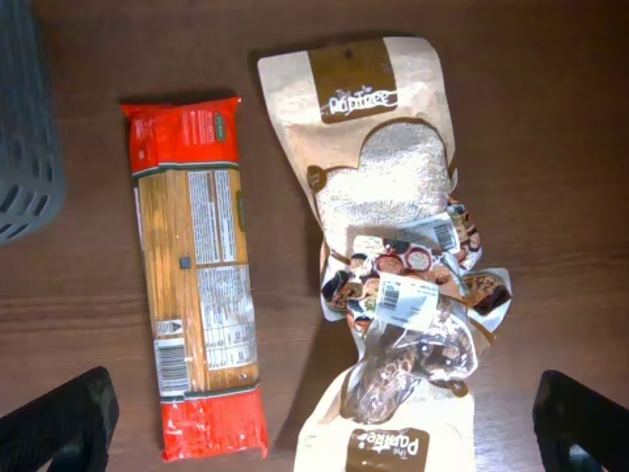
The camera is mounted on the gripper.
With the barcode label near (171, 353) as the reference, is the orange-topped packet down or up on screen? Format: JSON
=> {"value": "up"}
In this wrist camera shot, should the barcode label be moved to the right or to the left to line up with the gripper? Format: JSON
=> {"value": "right"}
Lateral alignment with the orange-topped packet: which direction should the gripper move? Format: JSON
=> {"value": "left"}
